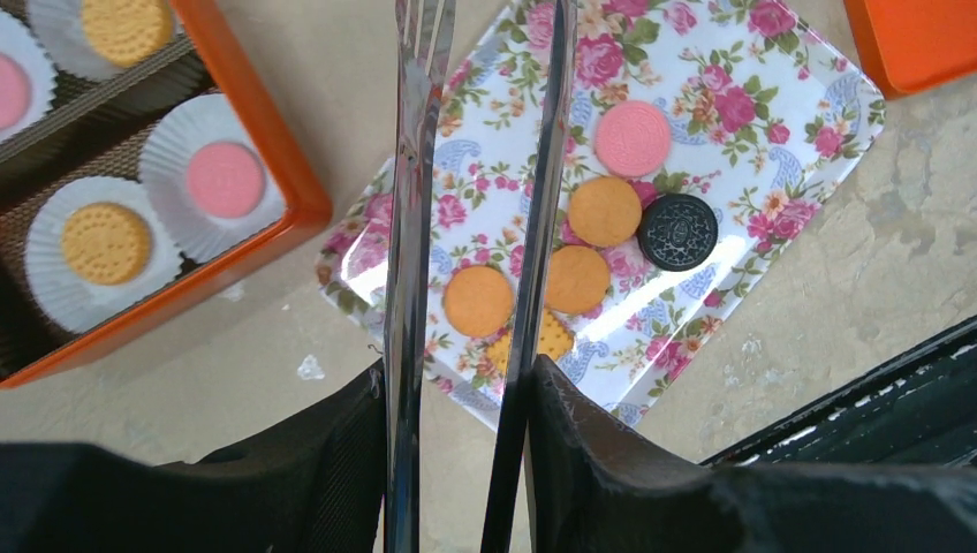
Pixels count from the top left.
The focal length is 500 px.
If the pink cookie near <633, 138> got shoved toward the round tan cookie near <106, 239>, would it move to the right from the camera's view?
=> no
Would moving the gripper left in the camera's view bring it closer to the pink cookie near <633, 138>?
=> no
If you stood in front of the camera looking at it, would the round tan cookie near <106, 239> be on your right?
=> yes
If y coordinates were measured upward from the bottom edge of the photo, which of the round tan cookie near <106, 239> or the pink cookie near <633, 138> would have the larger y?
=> the pink cookie
